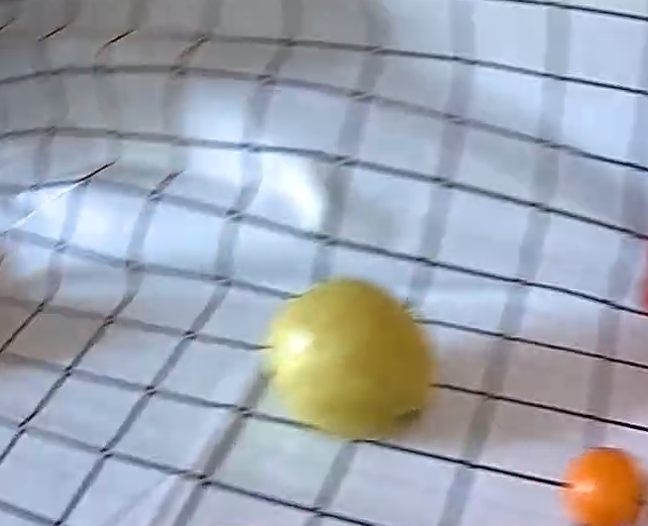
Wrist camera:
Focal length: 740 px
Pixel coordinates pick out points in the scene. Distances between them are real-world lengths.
**Question:** What's the spatial distance between point (398,275) and point (571,230)?
**Answer:** About 85 millimeters apart.

**Question:** Locate the small mandarin and estimate the distance from the camera (millimeters).
**Answer:** (602,487), 233 millimeters

**Question:** How far off is point (154,39) from whoever took this picture?
**Answer:** Somewhere near 397 millimeters.

**Question:** checked cloth visible? True or false?
**Answer:** true

